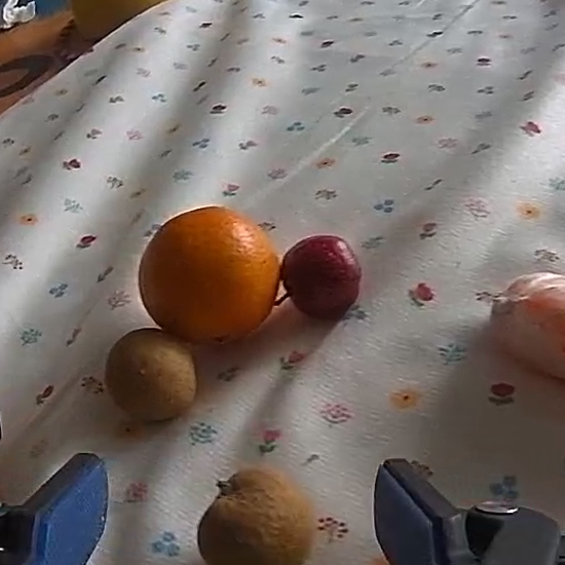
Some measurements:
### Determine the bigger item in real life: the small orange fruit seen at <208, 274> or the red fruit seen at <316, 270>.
the small orange fruit

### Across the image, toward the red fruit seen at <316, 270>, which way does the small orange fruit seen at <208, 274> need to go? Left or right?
right

